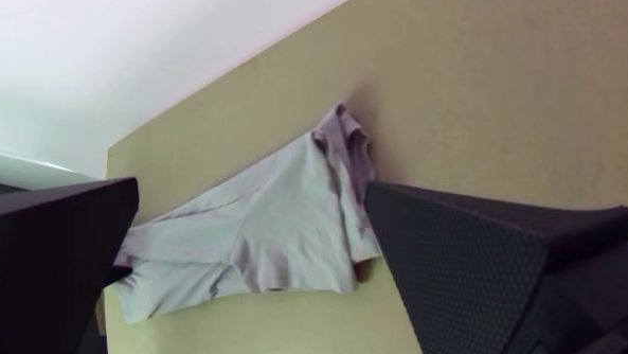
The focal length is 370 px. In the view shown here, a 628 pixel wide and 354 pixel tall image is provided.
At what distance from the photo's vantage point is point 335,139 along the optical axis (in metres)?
0.414

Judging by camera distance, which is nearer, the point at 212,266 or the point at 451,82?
the point at 451,82

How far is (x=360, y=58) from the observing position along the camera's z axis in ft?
1.405

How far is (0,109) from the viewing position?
0.642m

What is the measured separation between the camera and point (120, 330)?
29.62 inches

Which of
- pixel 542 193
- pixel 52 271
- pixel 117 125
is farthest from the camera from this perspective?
pixel 117 125

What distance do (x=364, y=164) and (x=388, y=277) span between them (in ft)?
0.420

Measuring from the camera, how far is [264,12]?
0.482 meters

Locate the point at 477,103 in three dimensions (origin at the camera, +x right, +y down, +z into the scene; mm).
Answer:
(166, -65, 336)

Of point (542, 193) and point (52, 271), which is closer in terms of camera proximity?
point (52, 271)

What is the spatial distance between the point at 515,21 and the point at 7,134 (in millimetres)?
1186

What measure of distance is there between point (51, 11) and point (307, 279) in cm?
52.4

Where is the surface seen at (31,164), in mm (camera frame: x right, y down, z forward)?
(-1035, 11, 1061)

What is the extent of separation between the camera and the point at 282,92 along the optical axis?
507mm

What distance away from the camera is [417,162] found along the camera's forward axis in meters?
0.373

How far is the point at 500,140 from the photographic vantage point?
31.9 centimetres

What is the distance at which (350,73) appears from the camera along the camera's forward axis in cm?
43.7

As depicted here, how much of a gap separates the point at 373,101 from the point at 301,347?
1.039 ft

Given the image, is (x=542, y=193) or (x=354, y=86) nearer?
(x=542, y=193)

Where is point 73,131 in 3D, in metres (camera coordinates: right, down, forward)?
(-0.627, -0.093, 0.804)

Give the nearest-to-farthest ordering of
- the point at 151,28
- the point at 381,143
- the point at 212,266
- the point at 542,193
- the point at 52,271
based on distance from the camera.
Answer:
the point at 52,271 → the point at 542,193 → the point at 381,143 → the point at 151,28 → the point at 212,266

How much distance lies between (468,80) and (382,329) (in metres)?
0.274

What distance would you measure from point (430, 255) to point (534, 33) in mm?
326
